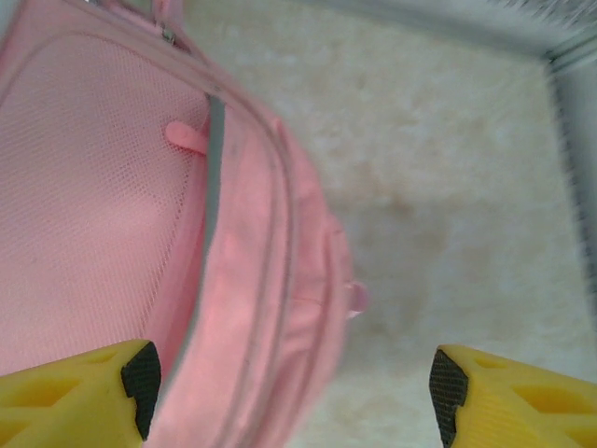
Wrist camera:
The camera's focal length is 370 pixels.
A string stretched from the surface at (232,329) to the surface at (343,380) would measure 0.187 meters.
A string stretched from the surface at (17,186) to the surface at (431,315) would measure 0.373 meters.
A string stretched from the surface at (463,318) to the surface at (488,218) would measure 0.132 meters.
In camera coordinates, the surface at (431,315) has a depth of 0.391 meters.
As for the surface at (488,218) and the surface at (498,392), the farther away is the surface at (488,218).
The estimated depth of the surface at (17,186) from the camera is 0.152 meters.
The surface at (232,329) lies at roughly 0.190 meters from the camera.
